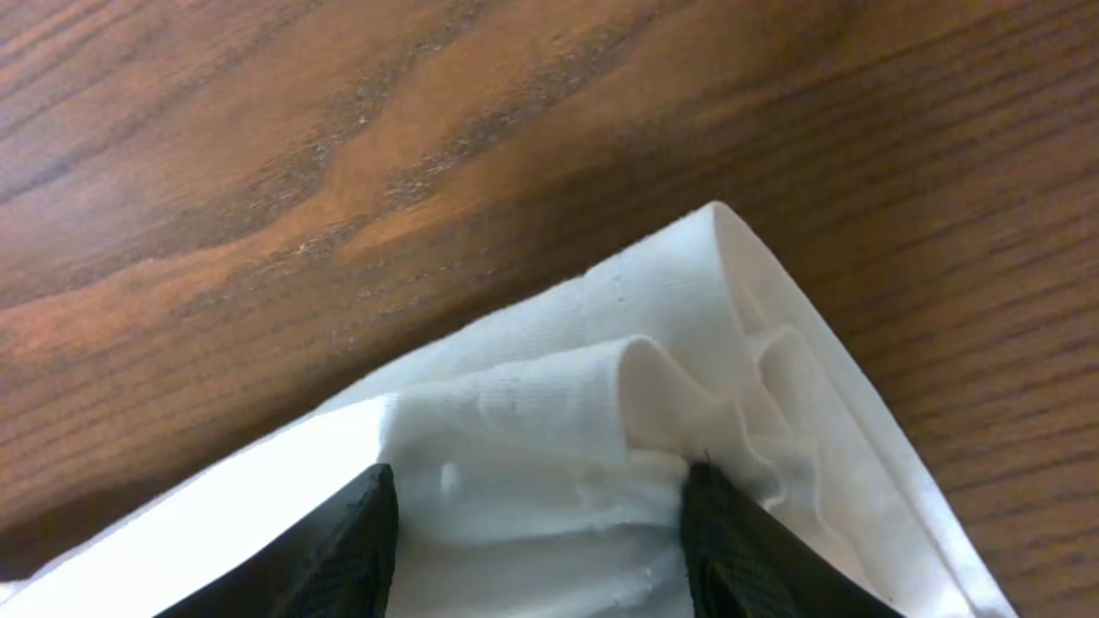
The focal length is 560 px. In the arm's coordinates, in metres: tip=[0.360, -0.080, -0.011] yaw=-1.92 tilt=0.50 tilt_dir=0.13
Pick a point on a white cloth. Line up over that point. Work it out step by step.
White cloth: at (670, 363)
Spot straight below the gripper: (546, 507)
Error right in the picture ~ 0.021 m
Error up in the picture ~ 0.026 m
Picture right, in the arm's axes = (cos(yaw), sin(yaw)) = (cos(-1.92), sin(-1.92)) = (-0.342, -0.940)
Picture up, in the arm's axes = (-sin(yaw), cos(yaw)) = (0.940, -0.342)
Move = error right * picture right + error up * picture up = 0.021 * (-0.342, -0.940) + 0.026 * (0.940, -0.342) = (0.017, -0.029) m
Goal = tip + move = (0.360, -0.080) + (0.017, -0.029) = (0.377, -0.109) m
Length of the move = sqrt(0.017**2 + (-0.029)**2) = 0.034 m
Lined up to begin with (within 0.02 m)? 0.034 >= 0.02, so no
